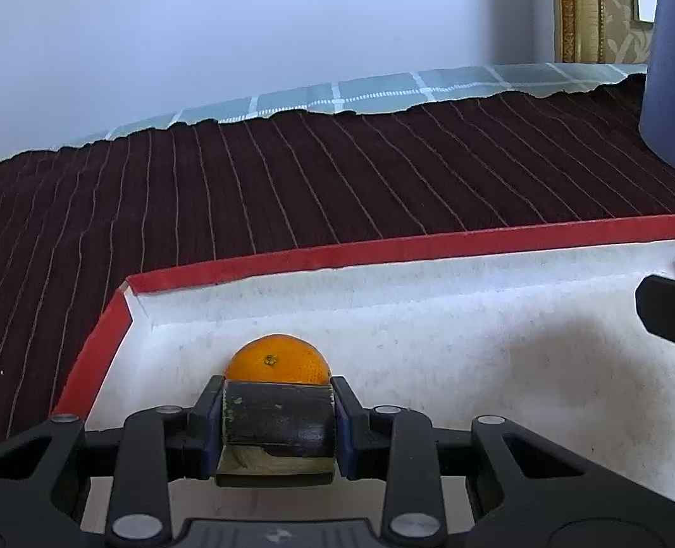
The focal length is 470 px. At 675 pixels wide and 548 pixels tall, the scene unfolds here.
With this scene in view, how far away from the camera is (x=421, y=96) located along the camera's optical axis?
1.410 feet

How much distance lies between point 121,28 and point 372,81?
18.47 inches

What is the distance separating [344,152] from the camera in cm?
35.1

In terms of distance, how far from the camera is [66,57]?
674mm

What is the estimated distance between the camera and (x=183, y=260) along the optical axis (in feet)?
0.909

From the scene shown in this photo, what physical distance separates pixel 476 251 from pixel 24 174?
1.551 feet

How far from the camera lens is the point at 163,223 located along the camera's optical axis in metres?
0.310

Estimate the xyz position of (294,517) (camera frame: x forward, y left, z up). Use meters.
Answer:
(0.152, 0.013, -0.086)

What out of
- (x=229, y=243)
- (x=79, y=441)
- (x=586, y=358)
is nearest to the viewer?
(x=79, y=441)

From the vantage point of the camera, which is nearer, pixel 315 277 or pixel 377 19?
pixel 315 277

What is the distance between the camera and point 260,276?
0.214 meters

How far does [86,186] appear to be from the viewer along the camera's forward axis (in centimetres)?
37.6

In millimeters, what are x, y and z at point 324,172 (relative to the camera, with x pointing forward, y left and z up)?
(331, 9, 72)

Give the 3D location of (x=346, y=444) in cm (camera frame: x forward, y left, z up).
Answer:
(10.2, -0.3, -3.8)

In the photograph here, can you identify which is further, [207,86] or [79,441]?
[207,86]

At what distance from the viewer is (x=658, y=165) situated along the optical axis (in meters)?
0.301

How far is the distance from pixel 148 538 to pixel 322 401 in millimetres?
73

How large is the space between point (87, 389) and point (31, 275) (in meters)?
0.166

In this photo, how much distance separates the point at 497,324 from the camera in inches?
8.12

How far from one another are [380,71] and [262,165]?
442 mm

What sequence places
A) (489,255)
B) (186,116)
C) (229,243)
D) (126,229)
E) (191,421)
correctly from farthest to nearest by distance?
(186,116), (126,229), (229,243), (489,255), (191,421)

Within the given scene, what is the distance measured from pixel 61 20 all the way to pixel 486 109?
708mm
